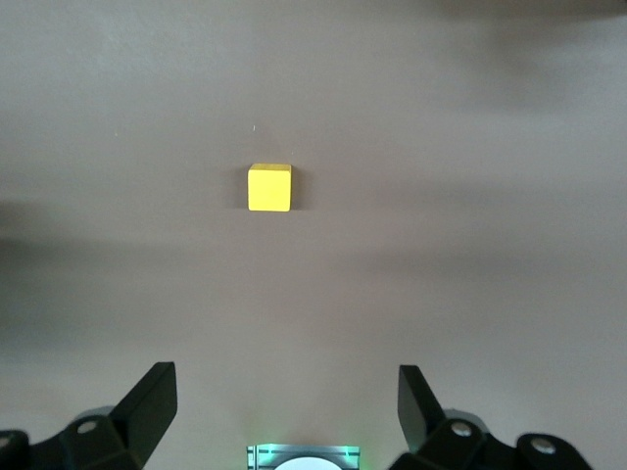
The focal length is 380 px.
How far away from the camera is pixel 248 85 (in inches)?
17.90

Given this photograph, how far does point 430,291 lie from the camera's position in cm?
55.3

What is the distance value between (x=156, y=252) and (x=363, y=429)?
44.7 centimetres

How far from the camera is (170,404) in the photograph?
145 millimetres

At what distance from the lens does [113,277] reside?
0.539 metres

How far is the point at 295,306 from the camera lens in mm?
559

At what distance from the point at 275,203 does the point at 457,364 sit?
39.1 cm

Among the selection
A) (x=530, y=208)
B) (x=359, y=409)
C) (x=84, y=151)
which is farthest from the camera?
(x=359, y=409)

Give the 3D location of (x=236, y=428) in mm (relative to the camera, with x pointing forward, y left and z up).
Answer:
(638, 134, -325)

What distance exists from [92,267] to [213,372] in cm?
23.9

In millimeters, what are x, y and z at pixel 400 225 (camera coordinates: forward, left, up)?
(518, -115, 15)

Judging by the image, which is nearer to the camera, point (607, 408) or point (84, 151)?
point (84, 151)

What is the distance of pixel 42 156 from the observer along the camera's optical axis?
1.574ft

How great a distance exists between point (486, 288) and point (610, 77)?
0.305 m

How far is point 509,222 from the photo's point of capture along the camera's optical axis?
518 mm

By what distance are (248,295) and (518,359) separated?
0.436 metres

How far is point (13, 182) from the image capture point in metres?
0.491

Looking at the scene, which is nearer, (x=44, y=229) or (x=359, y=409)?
(x=44, y=229)

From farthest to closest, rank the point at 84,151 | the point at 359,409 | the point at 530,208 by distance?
the point at 359,409
the point at 530,208
the point at 84,151

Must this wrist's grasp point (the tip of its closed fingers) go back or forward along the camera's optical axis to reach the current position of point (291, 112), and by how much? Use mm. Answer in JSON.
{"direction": "forward", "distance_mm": 302}

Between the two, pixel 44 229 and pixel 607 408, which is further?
pixel 607 408

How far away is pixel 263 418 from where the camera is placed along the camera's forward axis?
0.631m

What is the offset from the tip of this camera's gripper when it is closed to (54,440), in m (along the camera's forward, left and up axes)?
(-0.058, 0.063, 0.002)

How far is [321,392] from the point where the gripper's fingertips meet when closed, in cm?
49.0

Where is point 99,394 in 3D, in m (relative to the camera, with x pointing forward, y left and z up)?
(0.610, 0.352, -0.256)

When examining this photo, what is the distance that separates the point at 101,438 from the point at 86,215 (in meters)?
0.483

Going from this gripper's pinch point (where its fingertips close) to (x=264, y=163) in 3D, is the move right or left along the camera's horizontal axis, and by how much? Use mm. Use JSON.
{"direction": "left", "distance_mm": 56}
